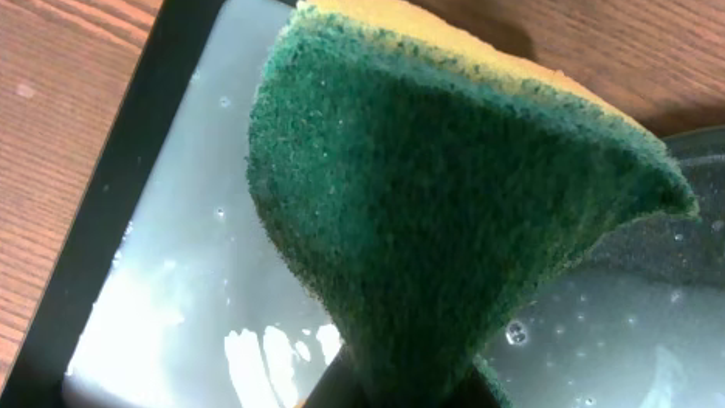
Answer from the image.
(1) Distance of the sponge near (x=429, y=191) from the lens? If it isn't there, say 'not visible'.
Solution: 65 millimetres.
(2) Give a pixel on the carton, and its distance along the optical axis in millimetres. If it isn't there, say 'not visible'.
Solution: not visible
(3) Can you see a rectangular tray?
Solution: Yes.
